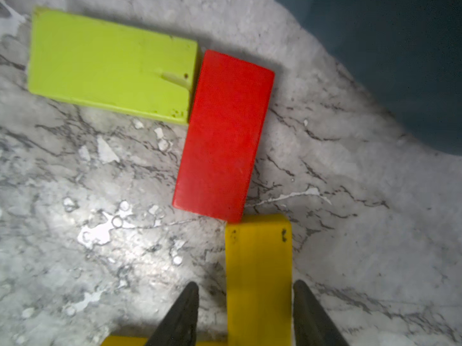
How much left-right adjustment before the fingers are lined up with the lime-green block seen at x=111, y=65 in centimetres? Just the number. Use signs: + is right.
-5.3

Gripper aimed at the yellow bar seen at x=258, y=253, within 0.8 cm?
No.

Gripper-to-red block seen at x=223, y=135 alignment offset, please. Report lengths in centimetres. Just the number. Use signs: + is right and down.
[-1.0, -6.2]

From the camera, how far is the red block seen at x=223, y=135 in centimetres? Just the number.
8.7

